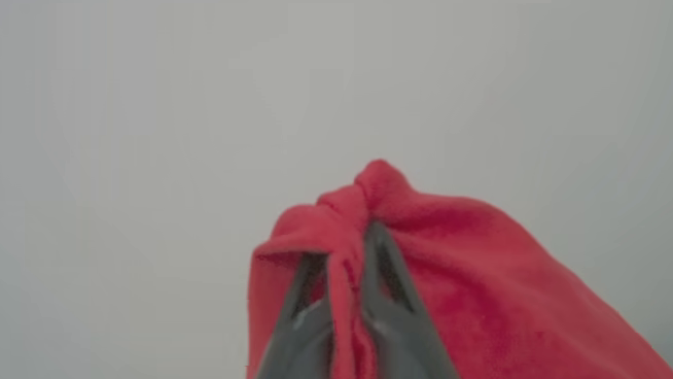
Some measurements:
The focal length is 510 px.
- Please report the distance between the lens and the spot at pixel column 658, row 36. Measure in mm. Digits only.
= 378
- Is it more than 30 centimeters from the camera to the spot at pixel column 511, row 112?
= yes
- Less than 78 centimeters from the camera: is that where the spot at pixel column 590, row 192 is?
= yes
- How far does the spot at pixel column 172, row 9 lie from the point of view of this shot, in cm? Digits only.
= 40.2
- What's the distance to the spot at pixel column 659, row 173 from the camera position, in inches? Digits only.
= 16.8
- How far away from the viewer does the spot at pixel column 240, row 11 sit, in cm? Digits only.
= 39.9
